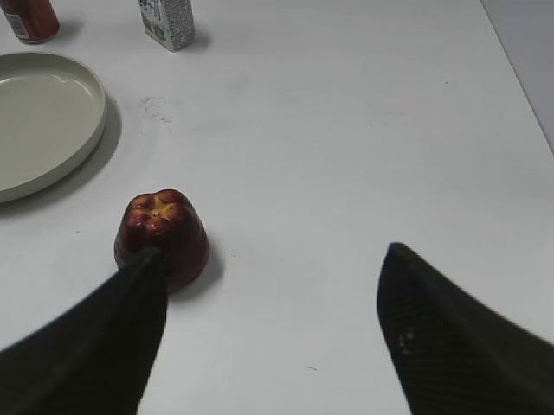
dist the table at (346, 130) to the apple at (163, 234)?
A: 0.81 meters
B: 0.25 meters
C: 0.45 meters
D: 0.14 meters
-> B
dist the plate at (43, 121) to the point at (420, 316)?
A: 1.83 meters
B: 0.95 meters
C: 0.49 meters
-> C
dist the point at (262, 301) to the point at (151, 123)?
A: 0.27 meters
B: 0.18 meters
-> A
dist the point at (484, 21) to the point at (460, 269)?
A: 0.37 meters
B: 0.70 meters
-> A
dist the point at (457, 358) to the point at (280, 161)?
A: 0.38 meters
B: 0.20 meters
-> A
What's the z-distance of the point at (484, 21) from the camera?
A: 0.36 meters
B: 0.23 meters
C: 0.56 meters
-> C
